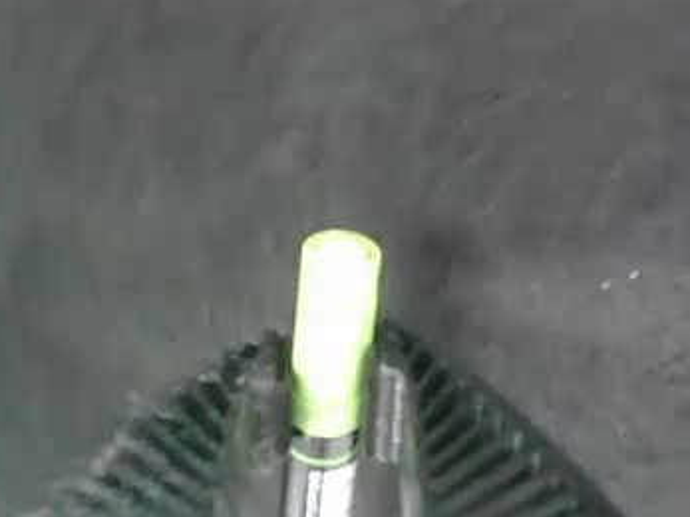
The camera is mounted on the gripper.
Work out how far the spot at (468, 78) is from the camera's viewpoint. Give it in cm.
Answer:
11.8 centimeters.
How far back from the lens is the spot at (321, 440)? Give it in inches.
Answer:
5.0 inches.
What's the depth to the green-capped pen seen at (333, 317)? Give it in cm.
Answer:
11.9 centimeters.
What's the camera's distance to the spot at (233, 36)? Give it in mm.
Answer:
119 millimeters.
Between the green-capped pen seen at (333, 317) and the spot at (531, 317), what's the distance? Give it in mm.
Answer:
38 millimeters.
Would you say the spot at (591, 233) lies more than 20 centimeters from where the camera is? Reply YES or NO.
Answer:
NO.
